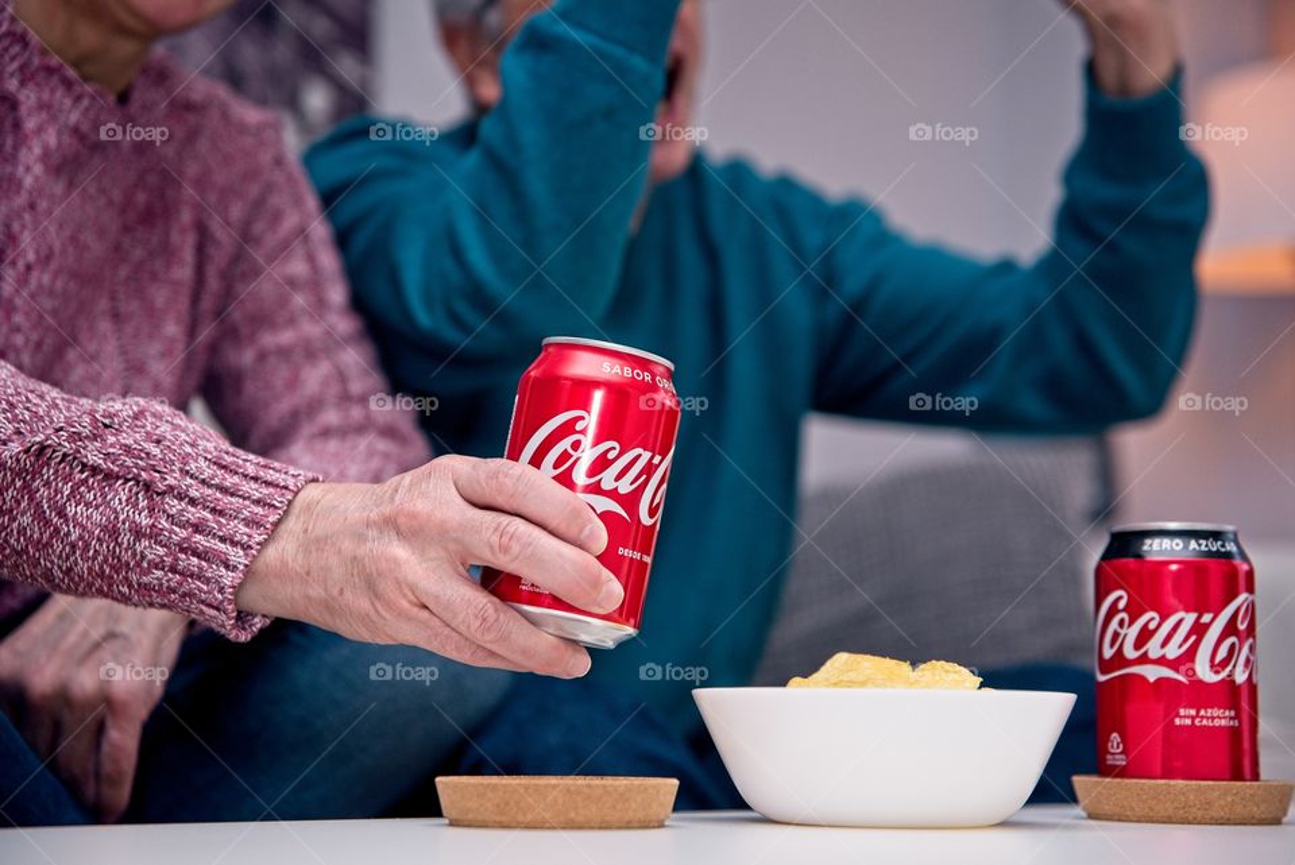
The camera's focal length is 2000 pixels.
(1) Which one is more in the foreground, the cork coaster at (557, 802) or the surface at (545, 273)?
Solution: cork coaster at (557, 802)
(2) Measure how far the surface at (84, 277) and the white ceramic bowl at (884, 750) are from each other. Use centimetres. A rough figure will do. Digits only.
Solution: 57
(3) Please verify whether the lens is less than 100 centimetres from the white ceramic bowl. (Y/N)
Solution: Y
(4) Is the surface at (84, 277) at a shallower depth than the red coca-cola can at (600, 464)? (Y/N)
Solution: N
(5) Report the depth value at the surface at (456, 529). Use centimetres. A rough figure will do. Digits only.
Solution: 80
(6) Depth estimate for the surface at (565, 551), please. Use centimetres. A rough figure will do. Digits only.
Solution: 77
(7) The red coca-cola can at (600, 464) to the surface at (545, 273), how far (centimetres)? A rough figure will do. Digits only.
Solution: 44
